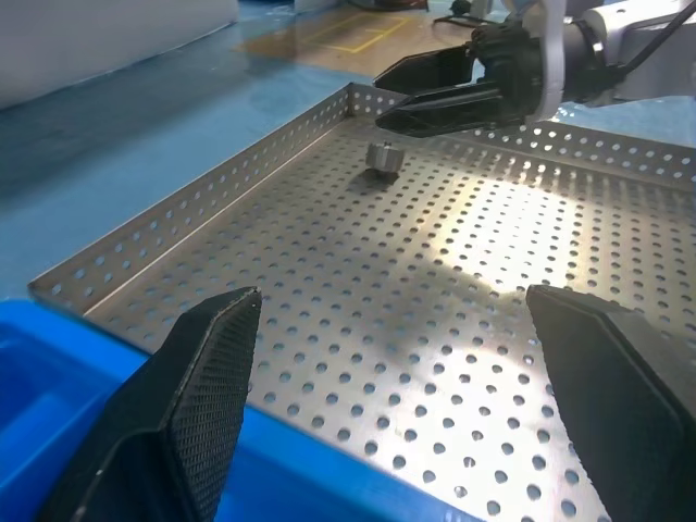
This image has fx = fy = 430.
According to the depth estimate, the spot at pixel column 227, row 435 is 8.0 cm from the camera.
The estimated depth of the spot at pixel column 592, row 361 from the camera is 7.9 cm.
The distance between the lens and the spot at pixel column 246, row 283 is 28.7 cm.
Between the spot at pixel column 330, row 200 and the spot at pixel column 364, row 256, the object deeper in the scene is the spot at pixel column 330, row 200.
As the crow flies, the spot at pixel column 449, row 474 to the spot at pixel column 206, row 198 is 25.6 cm.
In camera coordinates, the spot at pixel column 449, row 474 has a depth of 19.5 cm.
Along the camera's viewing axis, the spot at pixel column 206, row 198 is 33.1 cm out.
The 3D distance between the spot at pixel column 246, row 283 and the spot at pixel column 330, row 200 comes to 11.7 cm.
